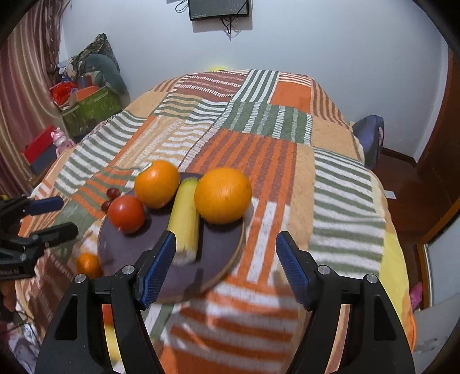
Which horizontal direction in the image must a gripper holding the red tomato at (125, 213) go to deliver it to the orange at (224, 191), left or right?

right

Horizontally speaking, is the red tomato at (125, 213) between the orange at (224, 191) and the right edge of the image?

no

